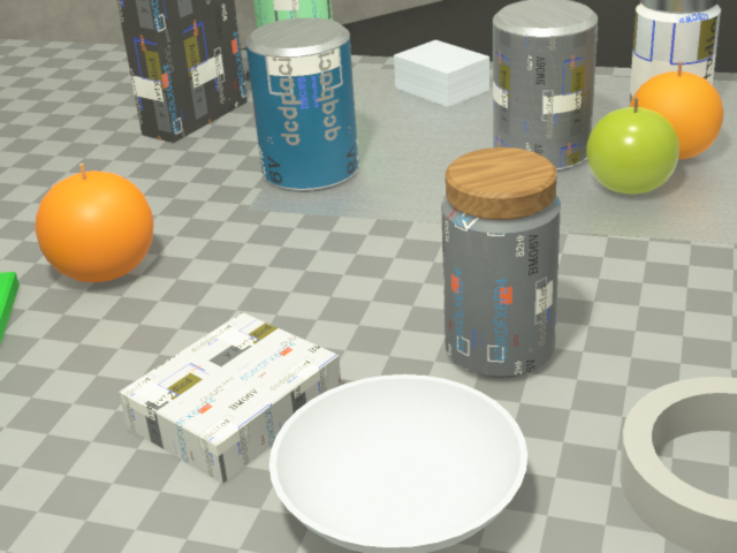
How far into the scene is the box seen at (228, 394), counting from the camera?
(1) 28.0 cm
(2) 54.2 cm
(2)
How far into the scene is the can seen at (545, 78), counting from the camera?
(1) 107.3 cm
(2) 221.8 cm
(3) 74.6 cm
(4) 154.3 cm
(3)
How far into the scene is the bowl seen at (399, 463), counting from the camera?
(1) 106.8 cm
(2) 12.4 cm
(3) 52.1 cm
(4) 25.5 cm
(3)
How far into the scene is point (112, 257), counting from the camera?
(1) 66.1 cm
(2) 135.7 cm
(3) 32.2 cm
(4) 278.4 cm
(1)
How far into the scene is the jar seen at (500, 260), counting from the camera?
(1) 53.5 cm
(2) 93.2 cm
(1)
